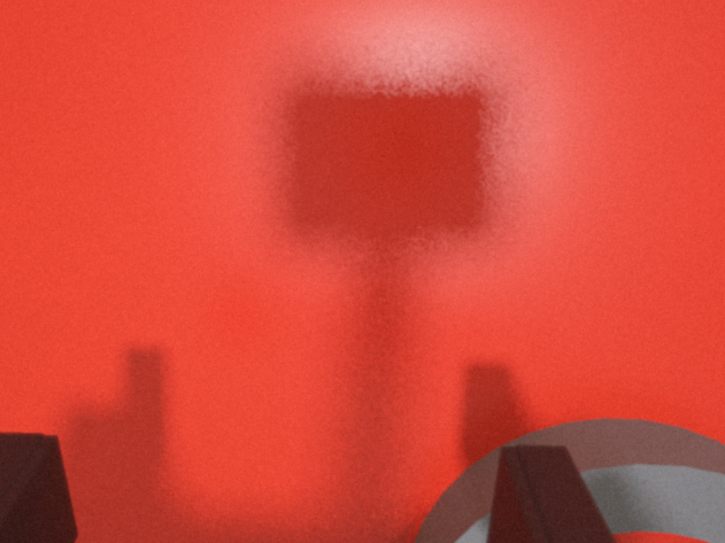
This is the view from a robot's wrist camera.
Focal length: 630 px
Q: Can you tell if the surface at (100, 354) is more than 0.09 m away from the camera? Reply YES or NO.
A: YES
Q: please estimate depth for the surface at (487, 243)
Report lengths in metres. A rough figure will do.
A: 0.16 m
Q: Work out how far the surface at (332, 510) is from the surface at (81, 71). Report lengths in metres. A rough figure will do.
A: 0.13 m
Q: how far apart the surface at (241, 232) and the surface at (487, 243)
Report lengths in metres. A rough figure will do.
A: 0.06 m
Q: Report the point-to-point distance between the surface at (76, 325) and the surface at (40, 40). Report lengths in metres. A rough figure will do.
A: 0.07 m
Q: At what distance from the camera does the surface at (241, 232) appear? Report lengths in metres. A rough figure will do.
A: 0.16 m
Q: Would you say the surface at (40, 40) sits under 0.26 m away from the camera? Reply YES or NO.
A: YES
